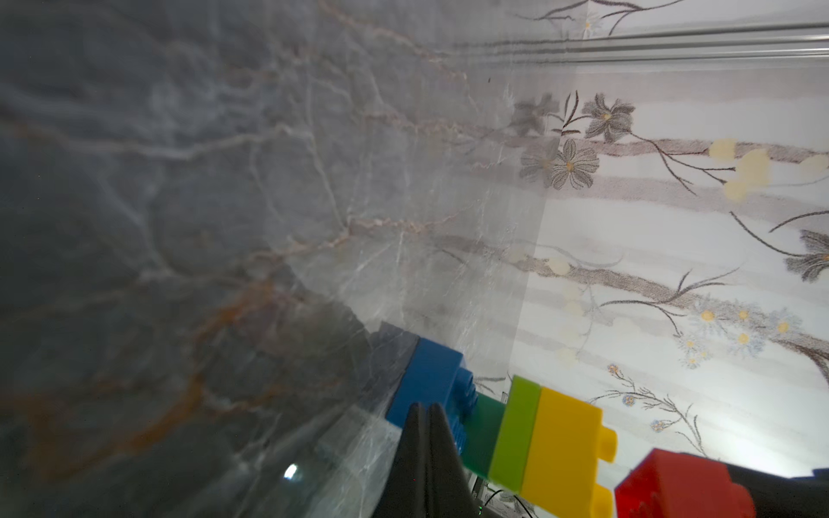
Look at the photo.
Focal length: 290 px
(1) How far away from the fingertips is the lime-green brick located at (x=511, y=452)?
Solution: 30 millimeters
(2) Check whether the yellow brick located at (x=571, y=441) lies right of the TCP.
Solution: yes
